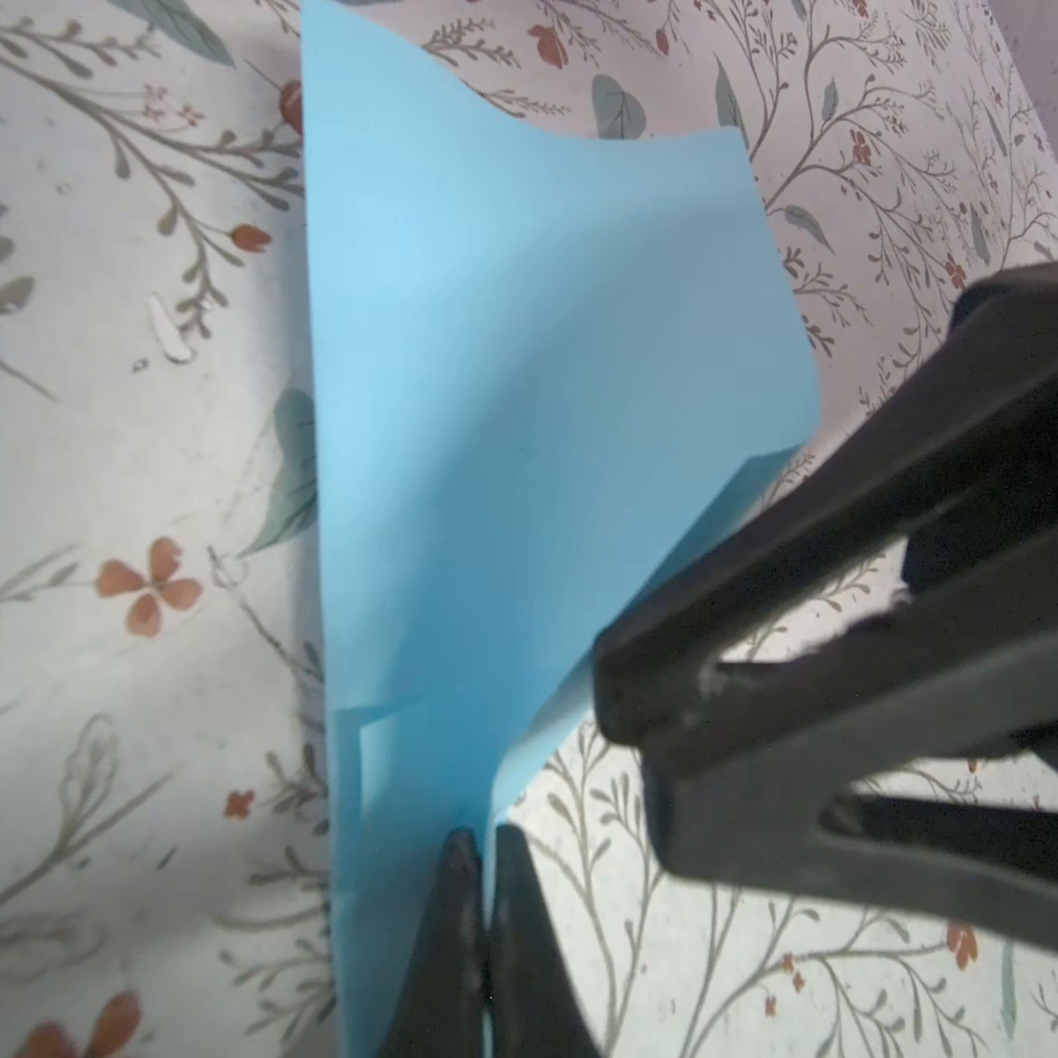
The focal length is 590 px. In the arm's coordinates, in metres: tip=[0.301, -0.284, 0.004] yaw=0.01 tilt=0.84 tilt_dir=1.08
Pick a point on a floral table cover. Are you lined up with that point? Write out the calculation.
Floral table cover: pixel (13, 843)
Going straight down, the gripper lands at: (464, 856)
Offset right in the image ~ -0.062 m
Offset up in the image ~ 0.009 m
Image right, in the arm's axes = (cos(yaw), sin(yaw)) = (cos(0.01), sin(0.01)) = (1.000, 0.010)
Image up, in the arm's axes = (-sin(yaw), cos(yaw)) = (-0.010, 1.000)
Move = offset right * image right + offset up * image up = -0.062 * (1.000, 0.010) + 0.009 * (-0.010, 1.000) = (-0.062, 0.008) m
Target = tip + move = (0.301, -0.284) + (-0.062, 0.008) = (0.239, -0.276) m
Distance to move = sqrt((-0.062)**2 + 0.008**2) = 0.063 m
Lined up (within 0.02 m)? 0.063 >= 0.02, so no
